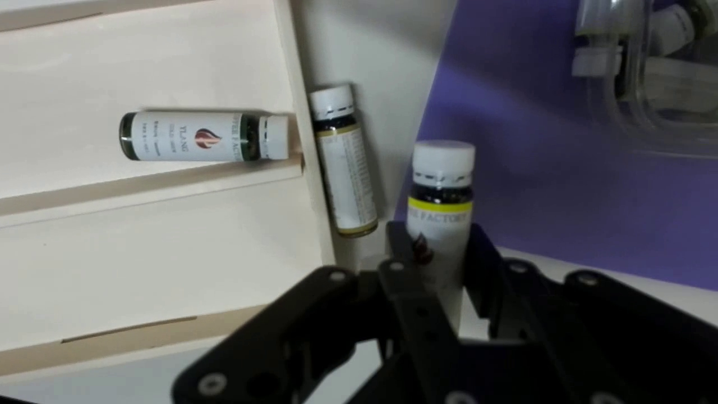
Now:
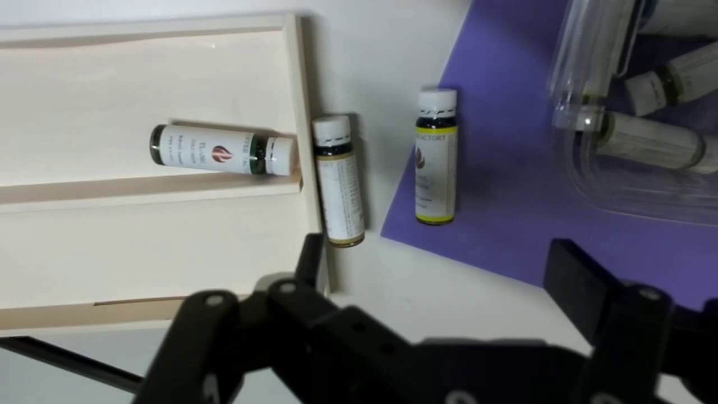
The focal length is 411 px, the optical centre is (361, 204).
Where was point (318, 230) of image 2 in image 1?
[326, 219]
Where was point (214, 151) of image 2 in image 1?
[198, 136]
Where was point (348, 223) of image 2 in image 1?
[360, 207]
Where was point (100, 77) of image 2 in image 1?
[54, 64]
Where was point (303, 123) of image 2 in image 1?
[300, 94]
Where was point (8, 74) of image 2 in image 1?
out of view
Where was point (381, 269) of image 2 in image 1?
hidden
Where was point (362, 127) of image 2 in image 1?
[362, 98]
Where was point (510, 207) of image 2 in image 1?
[533, 174]
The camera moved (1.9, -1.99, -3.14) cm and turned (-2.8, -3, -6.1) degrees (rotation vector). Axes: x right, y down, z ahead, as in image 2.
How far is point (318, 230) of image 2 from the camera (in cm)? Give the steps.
In image 1: (326, 219)
Lens distortion: small
Without the rotation = (326, 219) rotated by (2.8, 3, 6.1) degrees = (347, 196)
Shift in y = 196 - 230 = -34 px
Pixels from centre = 196 - 204 = -8 px
Depth = (focal length * move down - pixels from centre * move ahead) / shift = (411 * (-1.99) - (-8) * (-3.14)) / (-34) = (-817.89 - 25.12) / (-34) = -843.01 / (-34) = 24.8 cm
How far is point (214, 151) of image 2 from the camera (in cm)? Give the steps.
In image 1: (198, 136)
Lens distortion: small
Without the rotation = (198, 136) rotated by (2.8, 3, 6.1) degrees = (230, 101)
Shift in y = 101 - 151 = -50 px
Pixels from centre = 101 - 204 = -103 px
Depth = (focal length * move down - pixels from centre * move ahead) / shift = (411 * (-1.99) - (-103) * (-3.14)) / (-50) = (-817.89 - 323.42) / (-50) = -1141.31 / (-50) = 22.8 cm
